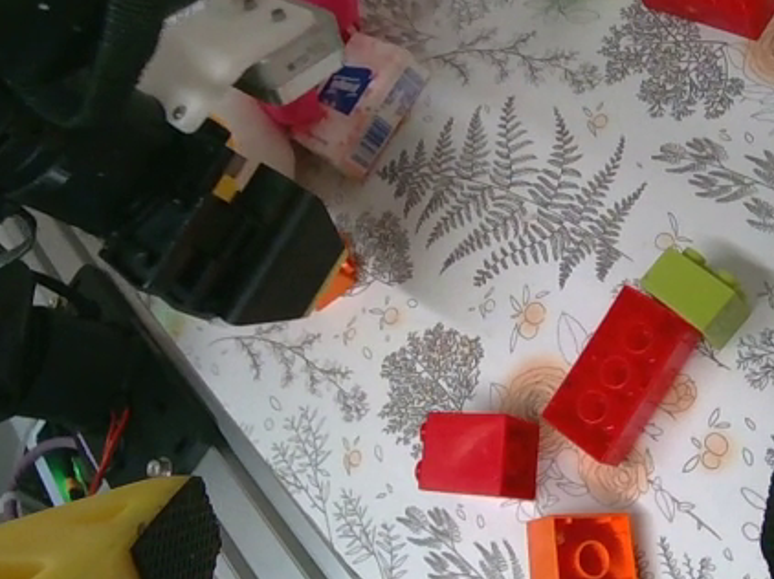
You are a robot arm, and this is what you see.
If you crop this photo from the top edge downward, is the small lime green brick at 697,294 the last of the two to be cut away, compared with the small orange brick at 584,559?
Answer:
No.
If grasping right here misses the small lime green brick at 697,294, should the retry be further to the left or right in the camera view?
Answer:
Right.
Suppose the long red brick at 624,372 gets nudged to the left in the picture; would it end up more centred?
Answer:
Yes.
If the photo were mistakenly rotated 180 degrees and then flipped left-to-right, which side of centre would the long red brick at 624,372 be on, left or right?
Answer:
Right.
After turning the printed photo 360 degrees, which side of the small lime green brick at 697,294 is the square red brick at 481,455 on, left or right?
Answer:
Left.
